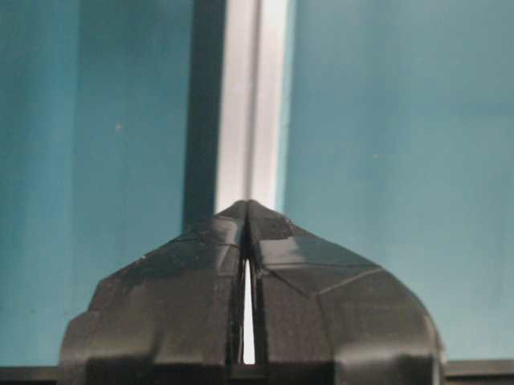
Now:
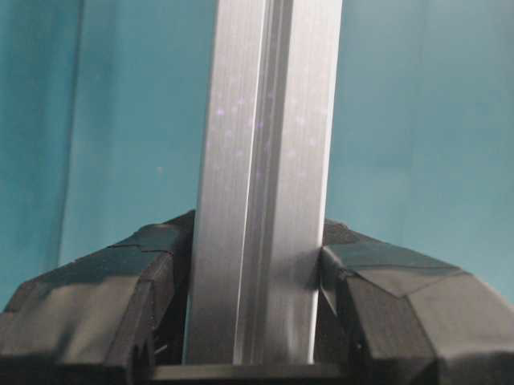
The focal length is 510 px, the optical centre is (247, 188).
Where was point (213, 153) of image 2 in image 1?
moved
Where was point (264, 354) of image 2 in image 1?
out of view
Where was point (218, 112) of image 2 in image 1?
moved
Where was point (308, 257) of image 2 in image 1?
moved
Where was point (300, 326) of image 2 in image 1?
out of view
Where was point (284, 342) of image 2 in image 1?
out of view
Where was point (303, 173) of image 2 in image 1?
moved
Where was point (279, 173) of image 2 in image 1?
moved
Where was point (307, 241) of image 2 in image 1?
moved
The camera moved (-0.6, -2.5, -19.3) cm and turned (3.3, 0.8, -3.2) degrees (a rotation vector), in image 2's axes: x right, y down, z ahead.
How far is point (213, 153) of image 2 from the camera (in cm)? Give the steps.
Same point in image 1: it moved, so can't triangulate
Depth ≈ 11.3 cm
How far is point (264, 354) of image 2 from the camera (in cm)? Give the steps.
Same point in image 1: out of view, so can't triangulate
Depth ≈ 11.3 cm
